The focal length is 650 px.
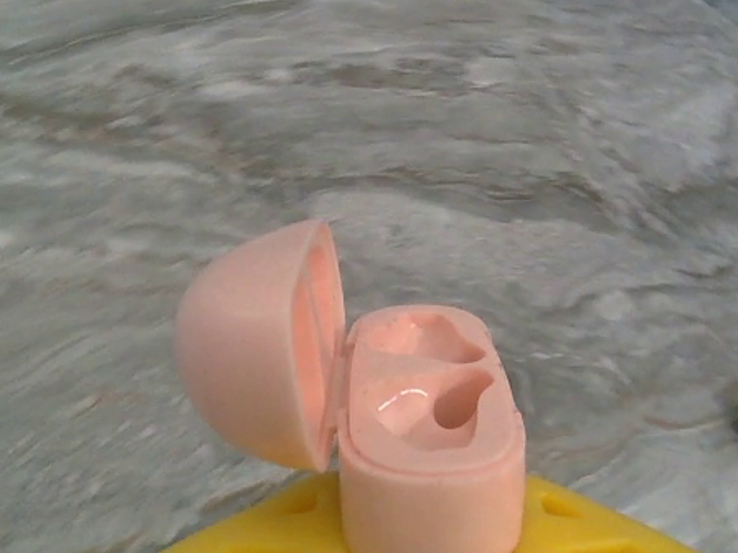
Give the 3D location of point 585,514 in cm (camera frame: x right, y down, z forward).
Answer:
(2.5, 2.8, 7.4)

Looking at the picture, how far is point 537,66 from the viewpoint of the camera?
0.450 m

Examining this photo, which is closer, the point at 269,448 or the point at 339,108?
the point at 269,448

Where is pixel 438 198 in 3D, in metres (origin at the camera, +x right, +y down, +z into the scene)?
(0.035, -0.039, 0.327)

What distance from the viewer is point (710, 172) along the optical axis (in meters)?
0.400

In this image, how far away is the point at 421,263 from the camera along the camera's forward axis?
0.292 metres

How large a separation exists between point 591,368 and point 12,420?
0.214 metres

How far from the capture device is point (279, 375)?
0.066m

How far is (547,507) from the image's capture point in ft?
0.257

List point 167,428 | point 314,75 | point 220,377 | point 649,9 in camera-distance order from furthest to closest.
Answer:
point 649,9
point 314,75
point 167,428
point 220,377

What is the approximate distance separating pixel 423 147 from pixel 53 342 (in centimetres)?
20.8

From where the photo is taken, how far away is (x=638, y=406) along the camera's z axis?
258 mm

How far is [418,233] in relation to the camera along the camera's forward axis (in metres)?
0.306

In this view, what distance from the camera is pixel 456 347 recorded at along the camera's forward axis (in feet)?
0.289

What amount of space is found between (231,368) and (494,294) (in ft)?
0.756

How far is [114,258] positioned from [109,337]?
0.039 metres

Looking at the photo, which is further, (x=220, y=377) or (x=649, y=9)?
(x=649, y=9)

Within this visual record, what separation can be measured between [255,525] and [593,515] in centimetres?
3.9

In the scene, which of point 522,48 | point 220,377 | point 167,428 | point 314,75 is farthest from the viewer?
point 522,48

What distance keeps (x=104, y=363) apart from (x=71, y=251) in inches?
2.21

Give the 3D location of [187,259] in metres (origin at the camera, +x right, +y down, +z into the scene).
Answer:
(-0.073, -0.007, 0.268)

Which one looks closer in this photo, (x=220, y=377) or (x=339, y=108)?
(x=220, y=377)

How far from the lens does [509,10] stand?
1.662ft
